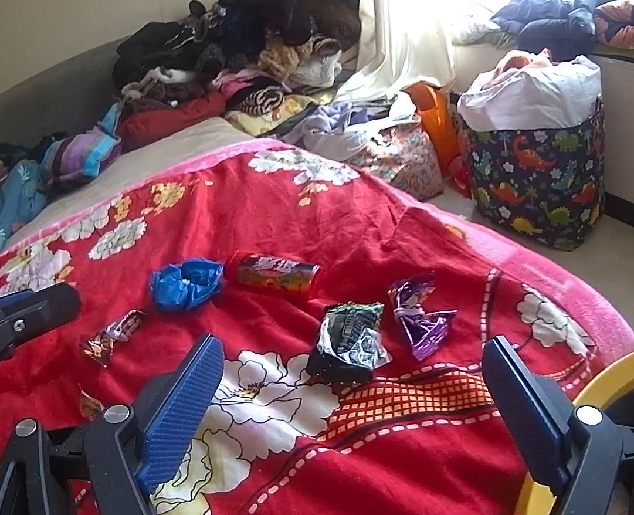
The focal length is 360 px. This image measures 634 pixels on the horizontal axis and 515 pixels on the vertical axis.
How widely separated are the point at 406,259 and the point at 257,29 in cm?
187.4

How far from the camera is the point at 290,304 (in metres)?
0.329

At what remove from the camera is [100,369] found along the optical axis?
276 mm

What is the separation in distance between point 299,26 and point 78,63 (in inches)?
57.31

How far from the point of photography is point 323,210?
0.448 m

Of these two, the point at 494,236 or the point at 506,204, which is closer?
the point at 494,236

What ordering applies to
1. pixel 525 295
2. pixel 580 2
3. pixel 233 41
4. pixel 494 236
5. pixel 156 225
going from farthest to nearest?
pixel 233 41, pixel 580 2, pixel 156 225, pixel 494 236, pixel 525 295

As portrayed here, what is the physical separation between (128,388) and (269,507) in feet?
0.527

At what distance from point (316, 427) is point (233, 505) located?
0.078m

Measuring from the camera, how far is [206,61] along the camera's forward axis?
1591 mm

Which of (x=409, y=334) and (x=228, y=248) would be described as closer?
(x=409, y=334)

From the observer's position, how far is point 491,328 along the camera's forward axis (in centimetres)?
26.1

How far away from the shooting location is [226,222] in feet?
1.605

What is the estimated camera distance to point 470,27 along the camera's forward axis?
1.343 meters

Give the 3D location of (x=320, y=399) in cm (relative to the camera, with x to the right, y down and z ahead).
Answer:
(0.1, 10.0, 23.9)

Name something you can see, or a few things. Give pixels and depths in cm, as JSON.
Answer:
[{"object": "purple foil wrapper", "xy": [420, 317], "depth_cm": 27.7}, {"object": "red cylindrical tube", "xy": [278, 271], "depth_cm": 34.4}, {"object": "black foil packet", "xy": [350, 342], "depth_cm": 25.9}, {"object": "red floral blanket", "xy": [356, 452], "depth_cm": 20.1}, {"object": "crumpled blue plastic bag", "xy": [187, 283], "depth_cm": 34.4}]

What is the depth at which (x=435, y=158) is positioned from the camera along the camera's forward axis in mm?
1594

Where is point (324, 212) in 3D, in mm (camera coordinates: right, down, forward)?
(8, -56, 445)
